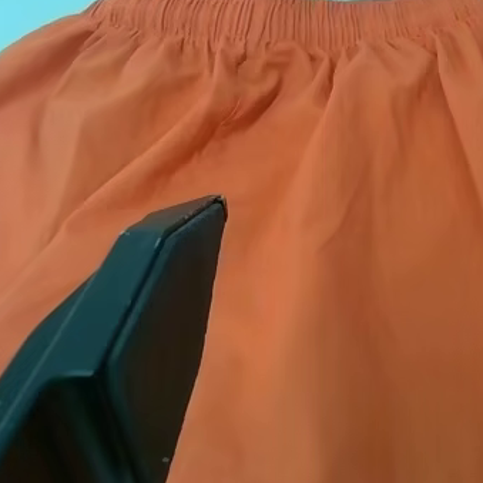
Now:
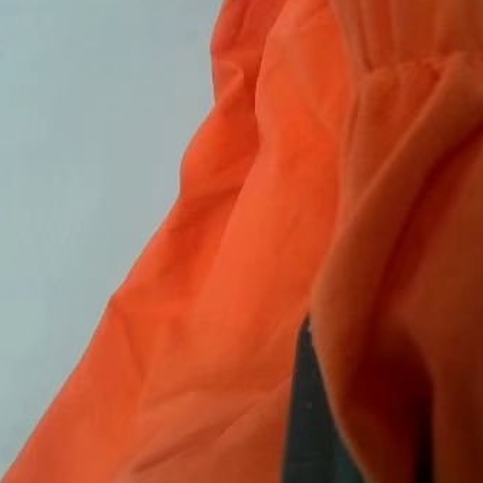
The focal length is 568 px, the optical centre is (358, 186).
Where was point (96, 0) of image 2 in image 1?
hidden
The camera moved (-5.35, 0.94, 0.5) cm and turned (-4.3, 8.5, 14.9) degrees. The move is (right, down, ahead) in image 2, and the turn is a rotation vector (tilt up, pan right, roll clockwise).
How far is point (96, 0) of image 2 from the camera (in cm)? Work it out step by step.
Match in image 1: hidden, so can't triangulate
Estimated depth ≈ 32.1 cm
